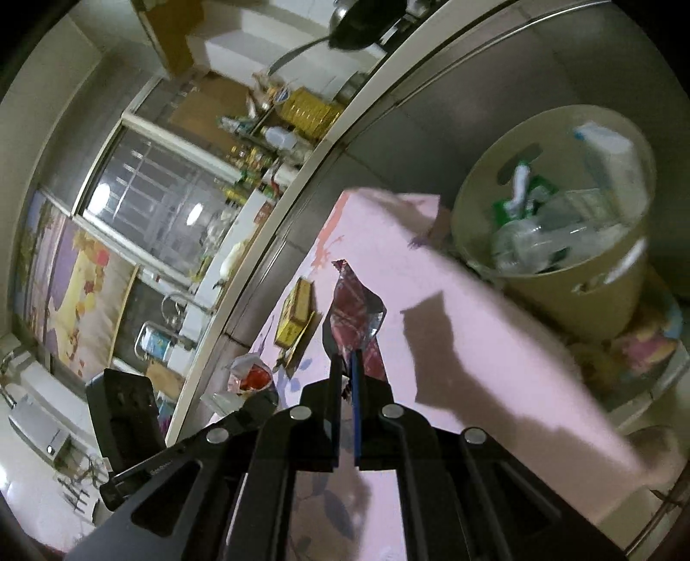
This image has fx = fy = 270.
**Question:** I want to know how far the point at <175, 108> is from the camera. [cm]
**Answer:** The depth is 107.5 centimeters.

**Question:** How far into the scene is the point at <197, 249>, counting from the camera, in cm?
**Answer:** It's about 132.2 centimeters away.

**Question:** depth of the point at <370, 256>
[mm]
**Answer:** Approximately 292 millimeters.

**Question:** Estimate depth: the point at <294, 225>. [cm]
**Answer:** 84.2 centimeters or so.

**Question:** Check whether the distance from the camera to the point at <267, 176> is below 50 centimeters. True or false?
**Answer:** False

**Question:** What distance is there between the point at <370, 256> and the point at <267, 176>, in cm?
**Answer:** Estimated: 115.0 centimeters.

